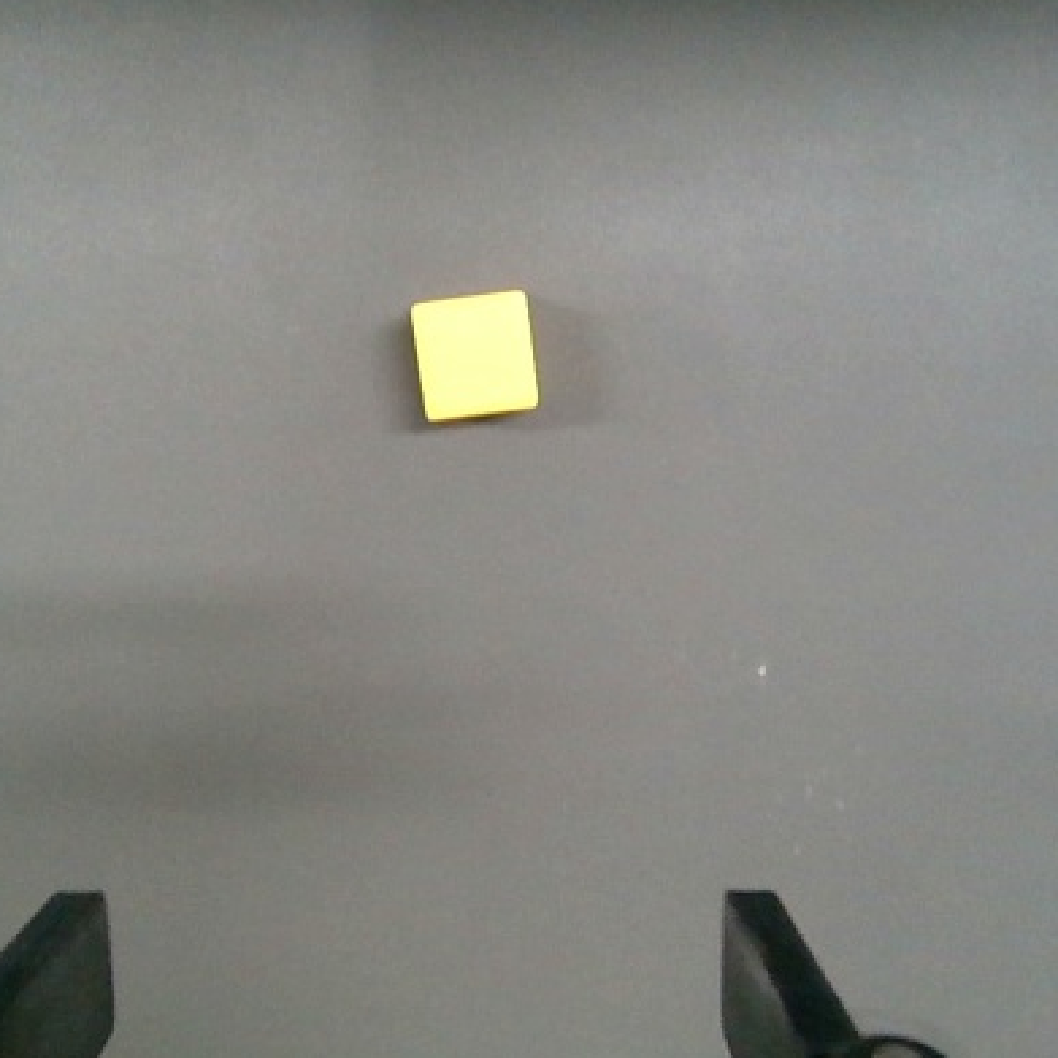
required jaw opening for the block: 2.1 inches
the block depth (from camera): 17.9 inches
